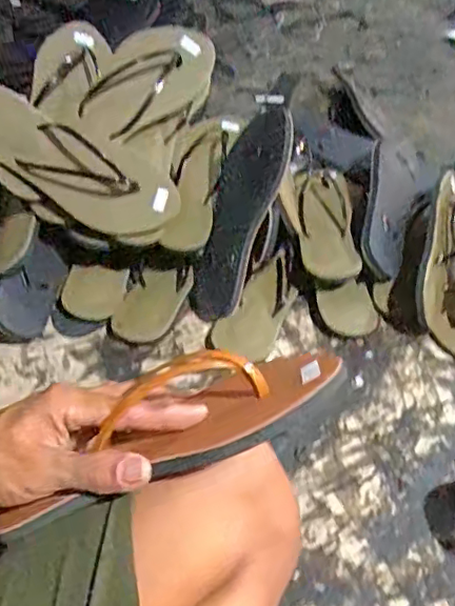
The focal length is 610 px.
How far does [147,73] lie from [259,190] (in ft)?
0.613

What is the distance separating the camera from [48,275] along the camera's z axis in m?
0.737

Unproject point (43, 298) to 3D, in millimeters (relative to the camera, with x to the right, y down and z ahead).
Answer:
(-223, -6, 744)

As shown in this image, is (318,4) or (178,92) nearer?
(178,92)

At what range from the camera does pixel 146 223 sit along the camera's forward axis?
0.703 m

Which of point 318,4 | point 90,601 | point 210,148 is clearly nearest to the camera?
point 90,601

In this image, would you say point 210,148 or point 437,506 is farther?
point 210,148

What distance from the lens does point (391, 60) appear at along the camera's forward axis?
1.371m

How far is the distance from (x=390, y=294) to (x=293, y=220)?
0.155 m

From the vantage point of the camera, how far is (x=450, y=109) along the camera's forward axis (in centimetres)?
107.9

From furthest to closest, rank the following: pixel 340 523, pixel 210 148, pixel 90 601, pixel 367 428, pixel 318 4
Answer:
pixel 318 4
pixel 210 148
pixel 367 428
pixel 340 523
pixel 90 601

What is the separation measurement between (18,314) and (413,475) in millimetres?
486

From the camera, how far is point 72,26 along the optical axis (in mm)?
729

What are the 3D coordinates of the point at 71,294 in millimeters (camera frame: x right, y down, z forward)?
(-190, -11, 745)

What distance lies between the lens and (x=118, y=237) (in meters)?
0.697

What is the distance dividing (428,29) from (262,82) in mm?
526

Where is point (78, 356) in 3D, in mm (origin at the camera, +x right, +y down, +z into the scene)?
(-174, 62, 717)

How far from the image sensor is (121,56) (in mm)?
681

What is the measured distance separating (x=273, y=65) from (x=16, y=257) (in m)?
0.718

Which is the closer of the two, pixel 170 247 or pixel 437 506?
pixel 437 506

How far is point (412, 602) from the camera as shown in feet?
1.769

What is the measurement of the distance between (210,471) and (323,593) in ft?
0.755

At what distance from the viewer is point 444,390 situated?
0.682 meters
